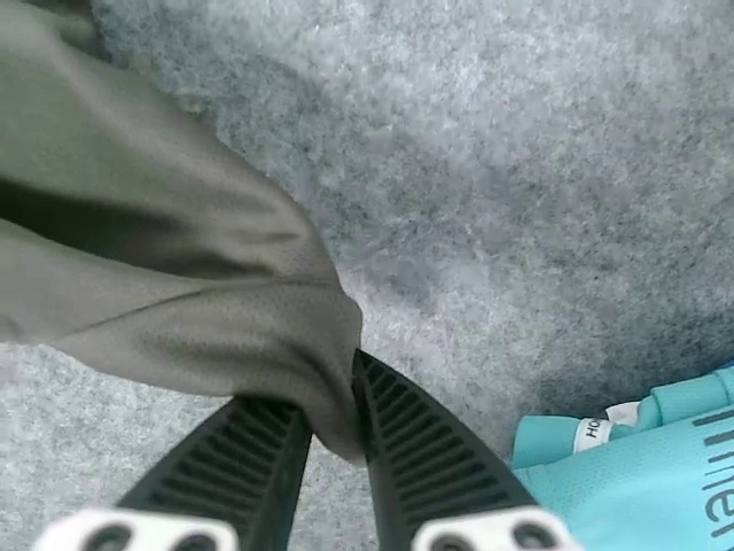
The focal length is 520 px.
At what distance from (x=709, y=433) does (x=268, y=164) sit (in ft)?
0.513

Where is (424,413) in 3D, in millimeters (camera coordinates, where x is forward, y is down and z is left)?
(107, 28, -10)

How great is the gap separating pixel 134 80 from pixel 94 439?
137mm

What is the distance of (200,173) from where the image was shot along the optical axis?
145mm

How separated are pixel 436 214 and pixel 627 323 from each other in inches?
3.31

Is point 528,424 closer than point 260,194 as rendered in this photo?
No

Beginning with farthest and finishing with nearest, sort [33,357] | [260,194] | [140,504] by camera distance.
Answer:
[33,357] → [260,194] → [140,504]

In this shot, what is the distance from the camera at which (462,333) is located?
0.630 feet

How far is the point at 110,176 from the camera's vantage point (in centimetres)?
14.7

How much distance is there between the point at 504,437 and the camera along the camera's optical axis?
209 mm

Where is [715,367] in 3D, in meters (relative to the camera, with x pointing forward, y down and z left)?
(0.201, 0.035, -0.131)

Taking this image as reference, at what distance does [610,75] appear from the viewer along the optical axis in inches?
6.40

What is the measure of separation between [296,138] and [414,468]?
0.369 feet

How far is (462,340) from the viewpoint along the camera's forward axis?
0.633ft

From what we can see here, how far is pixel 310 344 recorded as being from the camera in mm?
122

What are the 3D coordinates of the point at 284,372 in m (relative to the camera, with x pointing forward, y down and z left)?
(0.118, 0.022, 0.021)

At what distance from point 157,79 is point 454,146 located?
0.094 m

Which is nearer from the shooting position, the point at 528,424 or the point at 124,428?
the point at 528,424

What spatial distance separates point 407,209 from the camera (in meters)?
0.175

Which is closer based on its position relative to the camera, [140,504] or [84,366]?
[140,504]

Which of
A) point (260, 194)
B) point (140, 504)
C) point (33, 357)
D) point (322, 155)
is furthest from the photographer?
point (33, 357)

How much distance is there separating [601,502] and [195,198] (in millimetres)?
148

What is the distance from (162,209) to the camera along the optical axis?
0.148m
